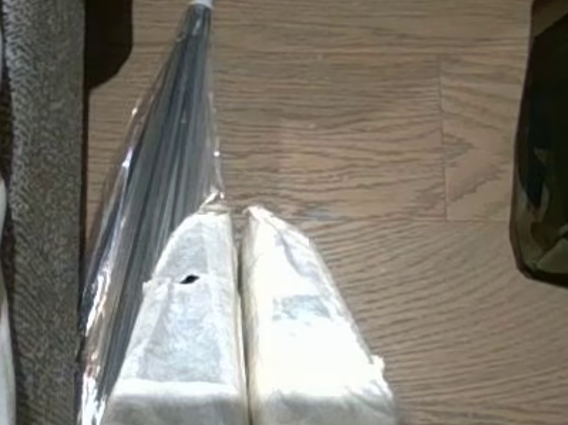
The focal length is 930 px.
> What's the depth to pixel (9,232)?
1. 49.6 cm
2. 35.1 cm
2. 35.1 cm
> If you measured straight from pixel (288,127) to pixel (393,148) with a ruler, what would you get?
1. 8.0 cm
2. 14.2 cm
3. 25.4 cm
1. 8.0 cm
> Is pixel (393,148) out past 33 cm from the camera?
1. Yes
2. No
1. Yes
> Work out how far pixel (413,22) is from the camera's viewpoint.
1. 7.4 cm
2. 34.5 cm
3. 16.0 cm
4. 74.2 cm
4. 74.2 cm
